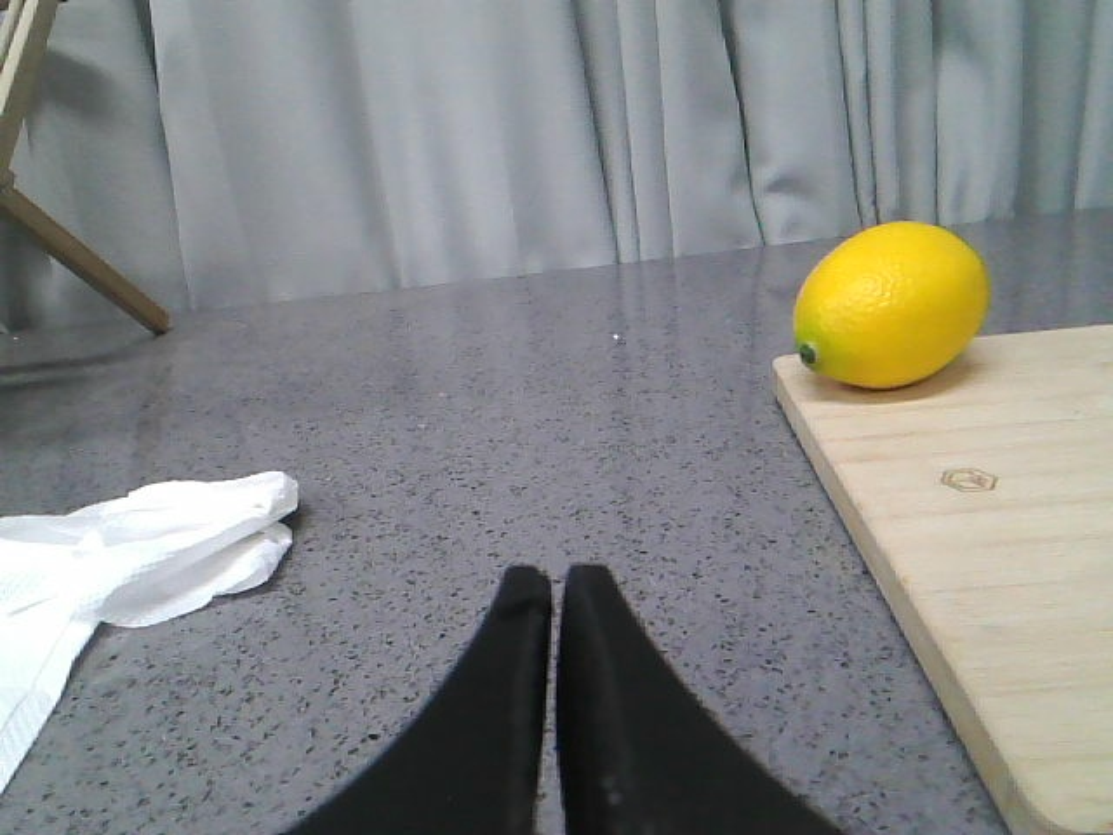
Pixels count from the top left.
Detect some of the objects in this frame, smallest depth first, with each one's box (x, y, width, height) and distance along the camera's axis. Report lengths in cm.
- wooden cutting board: [774, 325, 339, 510]; 28.6 cm
- white cloth: [0, 471, 297, 321]; 30.8 cm
- yellow lemon: [793, 221, 197, 167]; 34.2 cm
- wooden rack: [0, 0, 170, 334]; 58.6 cm
- white curtain: [43, 0, 1070, 310]; 71.0 cm

